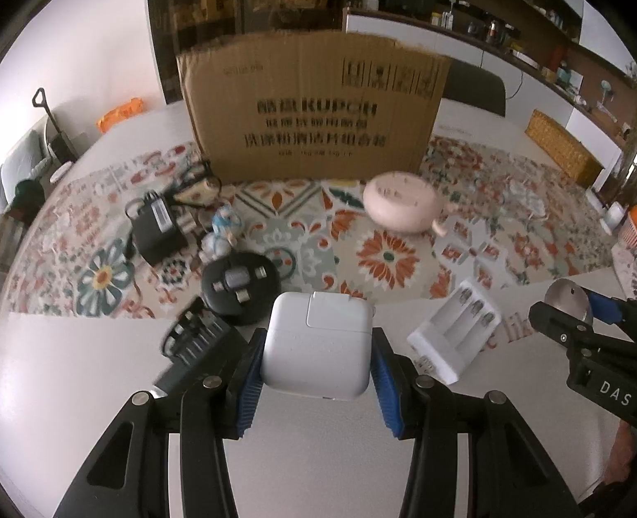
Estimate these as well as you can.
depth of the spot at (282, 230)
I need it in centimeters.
approximately 22.1 cm
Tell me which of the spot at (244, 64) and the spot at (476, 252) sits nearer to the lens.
the spot at (244, 64)
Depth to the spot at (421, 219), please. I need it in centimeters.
approximately 19.2 cm
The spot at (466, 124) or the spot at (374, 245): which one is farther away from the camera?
the spot at (466, 124)
